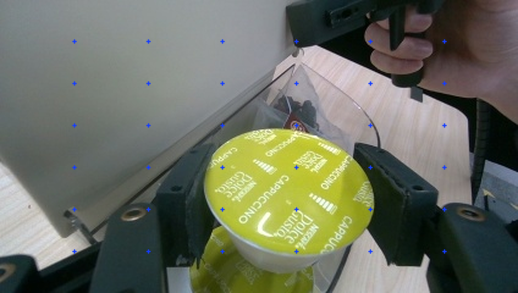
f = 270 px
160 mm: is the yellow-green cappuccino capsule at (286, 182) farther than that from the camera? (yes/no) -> No.
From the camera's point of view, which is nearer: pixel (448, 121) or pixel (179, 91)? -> pixel (179, 91)
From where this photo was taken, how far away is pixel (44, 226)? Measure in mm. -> 188
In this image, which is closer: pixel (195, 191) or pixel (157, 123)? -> pixel (195, 191)
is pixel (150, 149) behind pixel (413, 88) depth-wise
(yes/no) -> No.
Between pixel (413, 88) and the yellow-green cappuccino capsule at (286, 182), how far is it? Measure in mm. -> 453
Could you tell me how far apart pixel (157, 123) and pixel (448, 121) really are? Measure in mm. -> 439
